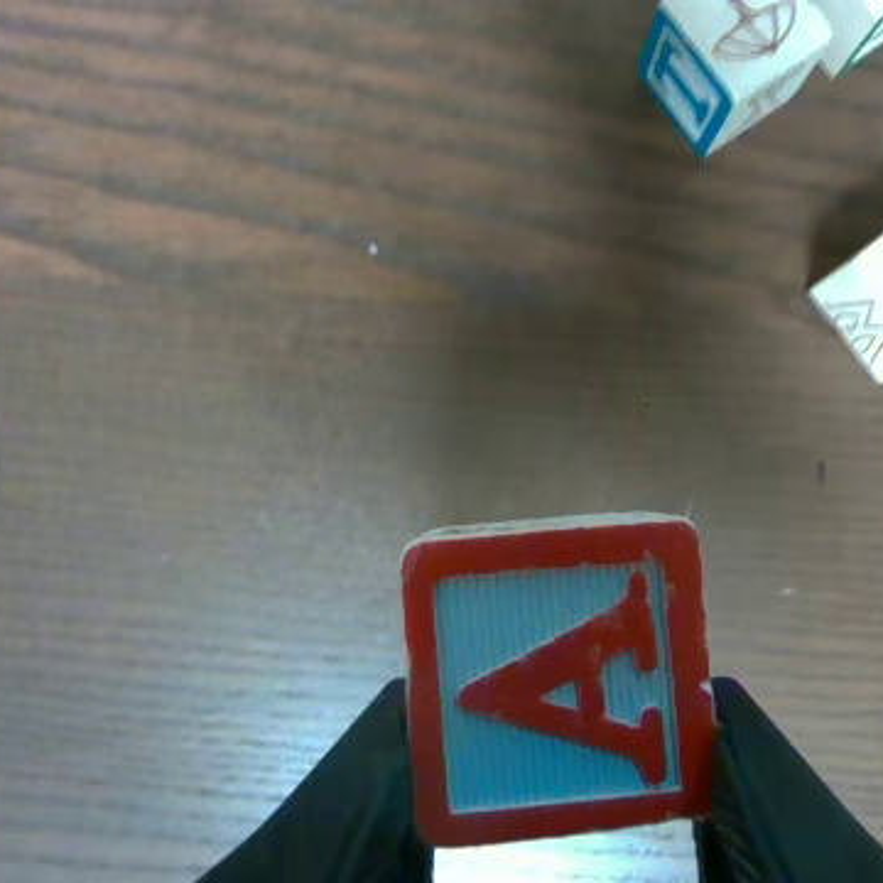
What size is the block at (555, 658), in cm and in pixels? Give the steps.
True size ≈ 3.0 cm
Edges: (544, 522), (569, 832)
Size in pixels = √((569 − 544)² + (832 − 522)²) = 311 px
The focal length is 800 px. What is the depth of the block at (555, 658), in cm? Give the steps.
Distance from the camera = focal length × true size / size in pixels = 800 × 3.0 / 311 = 7.7 cm
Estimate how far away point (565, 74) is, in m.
0.208
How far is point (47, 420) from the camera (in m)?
0.189
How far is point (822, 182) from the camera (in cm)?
21.2
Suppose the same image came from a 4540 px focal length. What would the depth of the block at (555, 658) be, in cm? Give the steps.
Distance from the camera = focal length × true size / size in pixels = 4540 × 3.0 / 311 = 43.8 cm
